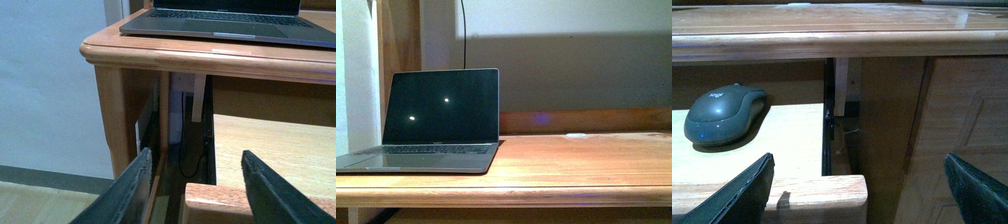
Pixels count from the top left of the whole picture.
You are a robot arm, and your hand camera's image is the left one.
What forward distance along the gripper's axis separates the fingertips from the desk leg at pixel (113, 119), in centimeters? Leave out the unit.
20.7
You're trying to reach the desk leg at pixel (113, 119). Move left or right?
left
